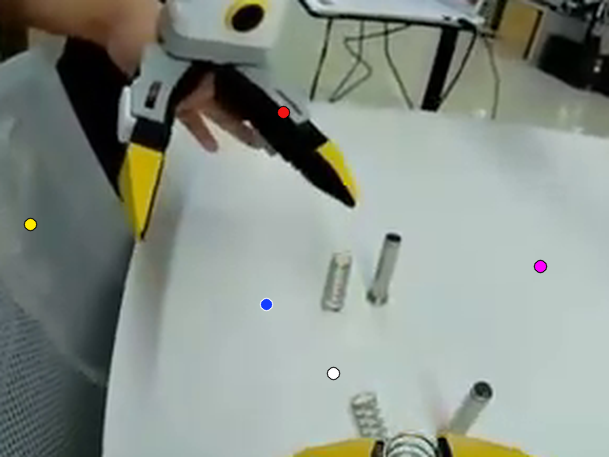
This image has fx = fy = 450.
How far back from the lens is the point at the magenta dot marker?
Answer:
about 37.2 cm
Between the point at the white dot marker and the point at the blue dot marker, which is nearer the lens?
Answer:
the point at the white dot marker
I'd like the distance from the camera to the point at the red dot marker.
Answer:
about 30.4 cm
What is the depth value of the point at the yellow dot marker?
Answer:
about 24.8 cm
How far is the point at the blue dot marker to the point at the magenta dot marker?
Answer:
about 25.3 cm
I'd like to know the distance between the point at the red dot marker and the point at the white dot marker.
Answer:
about 17.8 cm
